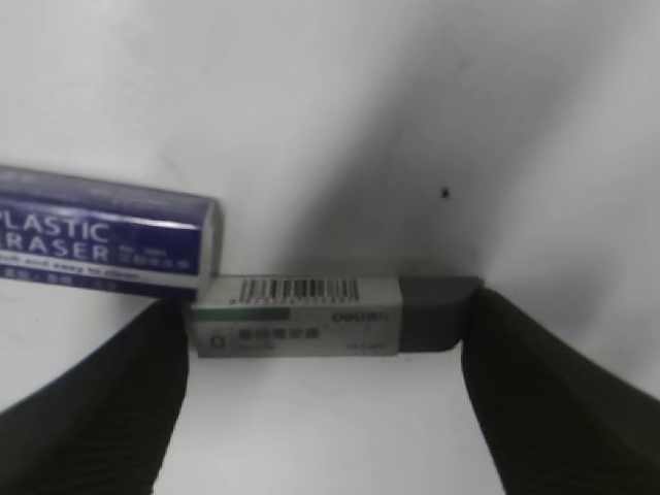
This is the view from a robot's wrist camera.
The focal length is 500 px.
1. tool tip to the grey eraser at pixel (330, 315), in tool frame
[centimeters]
right 0.1 centimeters, up 0.9 centimeters and back 0.6 centimeters
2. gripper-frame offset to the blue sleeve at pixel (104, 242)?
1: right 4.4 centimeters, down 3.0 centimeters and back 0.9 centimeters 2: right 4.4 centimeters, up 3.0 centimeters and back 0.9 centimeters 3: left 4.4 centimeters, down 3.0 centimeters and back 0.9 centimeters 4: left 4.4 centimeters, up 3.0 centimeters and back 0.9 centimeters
4
